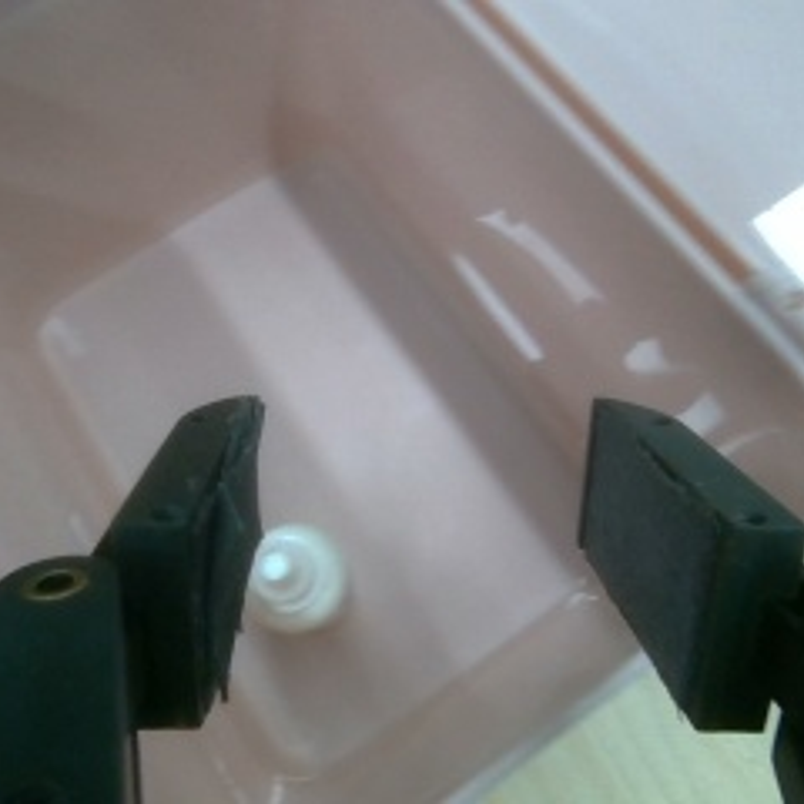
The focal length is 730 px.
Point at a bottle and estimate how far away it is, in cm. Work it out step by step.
Location: (299, 581)
Opposite edges: (296, 524), (296, 631)
Apparent size = 631 - 524 = 107 px
True size ≈ 3.1 cm
Distance from the camera = focal length * true size / apparent size = 730 * 3.1 / 107 = 21.1 cm
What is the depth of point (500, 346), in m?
0.272
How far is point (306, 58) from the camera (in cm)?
25.3
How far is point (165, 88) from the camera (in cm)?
23.7
